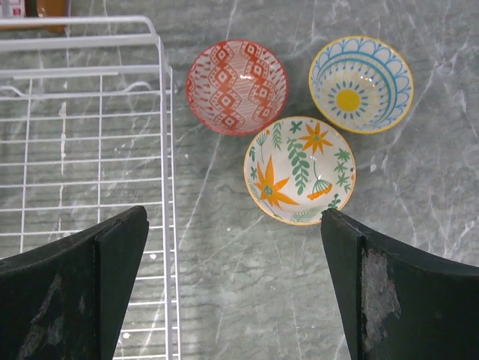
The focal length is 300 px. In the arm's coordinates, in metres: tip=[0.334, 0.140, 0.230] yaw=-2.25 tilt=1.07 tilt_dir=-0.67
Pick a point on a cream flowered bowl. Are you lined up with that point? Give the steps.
Cream flowered bowl: at (300, 166)
Going straight down, the gripper lands at: (246, 224)
Error right in the image ~ 0.067 m
Error up in the image ~ 0.071 m
Image right, in the arm's axes = (cos(yaw), sin(yaw)) = (cos(-2.25), sin(-2.25)) = (-0.628, -0.778)
Image up, in the arm's axes = (-sin(yaw), cos(yaw)) = (0.778, -0.628)
Move = error right * image right + error up * image up = 0.067 * (-0.628, -0.778) + 0.071 * (0.778, -0.628) = (0.013, -0.097) m
Goal = tip + move = (0.334, 0.140) + (0.013, -0.097) = (0.347, 0.043) m
Length of the move = sqrt(0.013**2 + (-0.097)**2) = 0.098 m
Lined up (within 0.02 m)? 0.098 >= 0.02, so no
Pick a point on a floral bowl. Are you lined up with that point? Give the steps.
Floral bowl: at (361, 84)
Going straight down, the gripper lands at: (246, 224)
Error right in the image ~ 0.152 m
Error up in the image ~ 0.182 m
Image right, in the arm's axes = (cos(yaw), sin(yaw)) = (cos(-2.25), sin(-2.25)) = (-0.628, -0.778)
Image up, in the arm's axes = (-sin(yaw), cos(yaw)) = (0.778, -0.628)
Move = error right * image right + error up * image up = 0.152 * (-0.628, -0.778) + 0.182 * (0.778, -0.628) = (0.046, -0.233) m
Goal = tip + move = (0.334, 0.140) + (0.046, -0.233) = (0.380, -0.093) m
Length of the move = sqrt(0.046**2 + (-0.233)**2) = 0.237 m
Lined up (within 0.02 m)? 0.237 >= 0.02, so no
